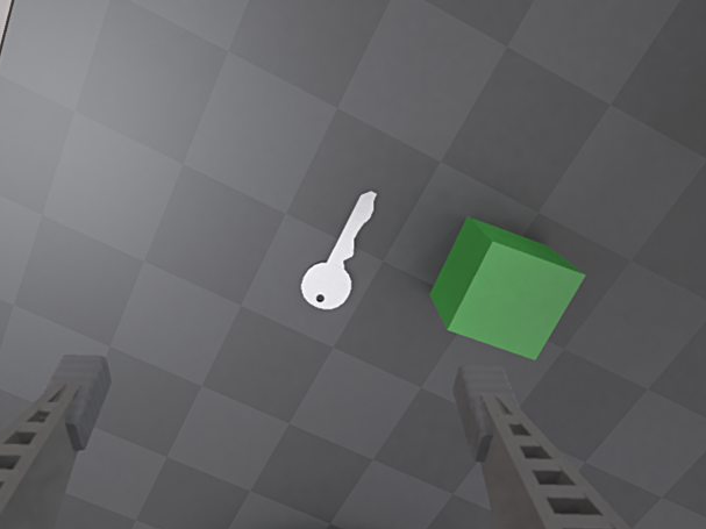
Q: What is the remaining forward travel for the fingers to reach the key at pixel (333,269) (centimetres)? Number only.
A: 11.8
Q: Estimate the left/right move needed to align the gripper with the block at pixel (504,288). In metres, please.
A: 0.077 right
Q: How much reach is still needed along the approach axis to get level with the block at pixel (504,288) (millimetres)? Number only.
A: 86
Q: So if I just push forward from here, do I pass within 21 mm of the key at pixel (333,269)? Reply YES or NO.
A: NO.
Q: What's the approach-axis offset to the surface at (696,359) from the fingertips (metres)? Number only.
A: 0.109
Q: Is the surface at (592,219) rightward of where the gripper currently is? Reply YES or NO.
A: YES.
